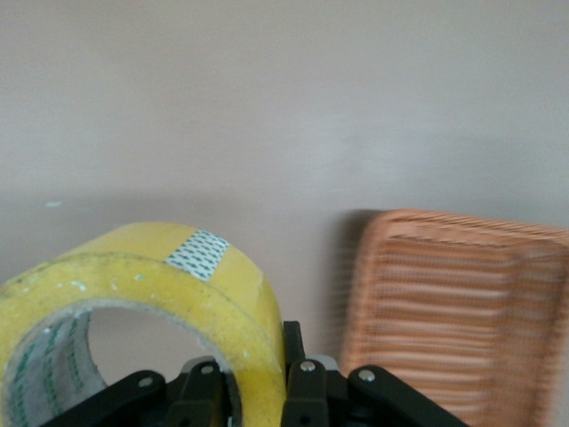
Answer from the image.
depth reading for the point at (279, 371):
0.108 m
estimated depth of the point at (495, 338):
0.409 m
deeper object, the point at (228, 299) vs the point at (499, 402):
the point at (499, 402)
viewer distance to the point at (401, 364):
0.398 m
measured depth of the point at (348, 118):
0.360 m
